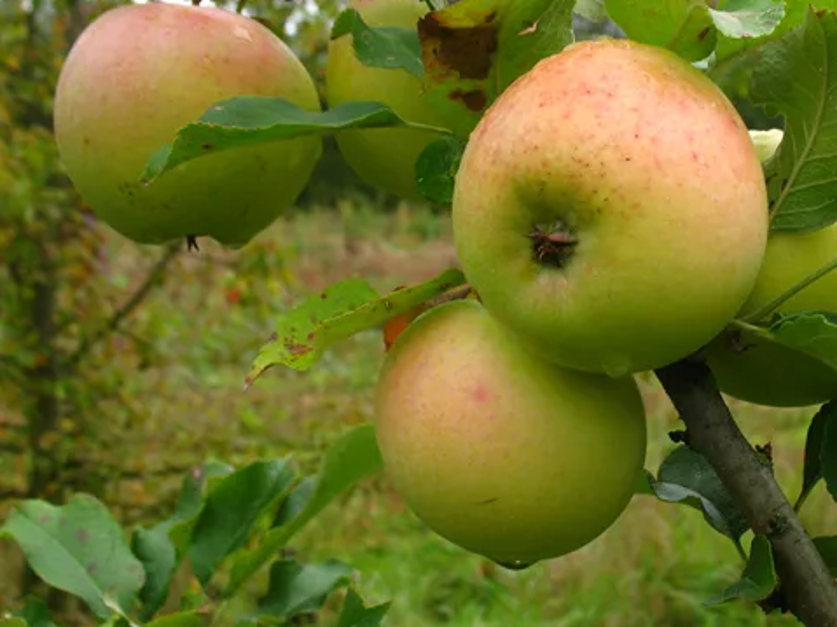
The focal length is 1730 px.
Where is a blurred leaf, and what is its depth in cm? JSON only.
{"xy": [823, 114], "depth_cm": 40.6}
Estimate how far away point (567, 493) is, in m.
0.422
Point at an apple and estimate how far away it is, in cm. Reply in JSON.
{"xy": [610, 206], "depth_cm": 36.6}
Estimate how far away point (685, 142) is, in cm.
37.2
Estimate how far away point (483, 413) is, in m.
0.419
